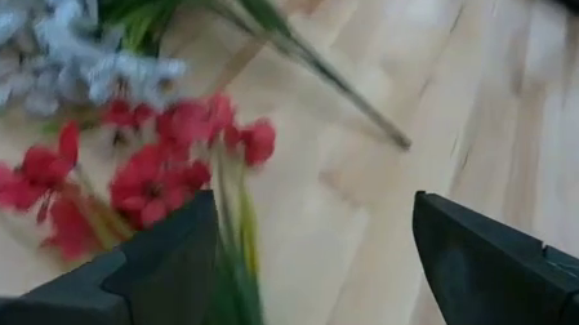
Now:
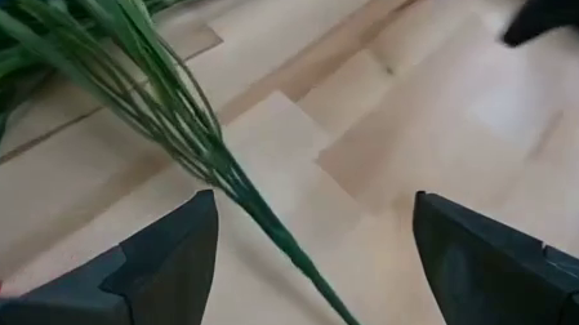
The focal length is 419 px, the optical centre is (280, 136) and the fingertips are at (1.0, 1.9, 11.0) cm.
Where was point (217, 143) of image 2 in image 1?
[286, 31]
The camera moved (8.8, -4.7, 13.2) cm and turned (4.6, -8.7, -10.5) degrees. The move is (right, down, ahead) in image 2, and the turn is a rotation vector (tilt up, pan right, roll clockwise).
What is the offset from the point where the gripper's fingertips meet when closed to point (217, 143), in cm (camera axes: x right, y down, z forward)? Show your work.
Match in image 1: (286, 31)
Lens distortion: small
Without the rotation = (286, 31) rotated by (-4.6, 8.7, 10.5) degrees = (365, 73)
Parallax in x = 365 - 217 = 148 px
Pixels from centre = 365 - 280 = 85 px
Depth = (focal length * move right - pixels from centre * move ahead) / parallax = (419 * 8.8 - 85 * 13.2) / 148 = (3687.2 - 1122) / 148 = 2565.2 / 148 = 17.3 cm
Right of the camera = (x - centre x) * depth / focal length = (217 - 280) * 17.3 / 419 = -2.6 cm
Down from the camera = (y - centre y) * depth / focal length = (143 - 136) * 17.3 / 419 = 0.3 cm
From the fingertips = (right, down, depth) - fingertips = (-2.6, 0.3, 17.3) - (1.0, 1.9, 11.0) = (-3.6, -1.6, 6.3) cm
Would the fingertips close on that exact spot? no
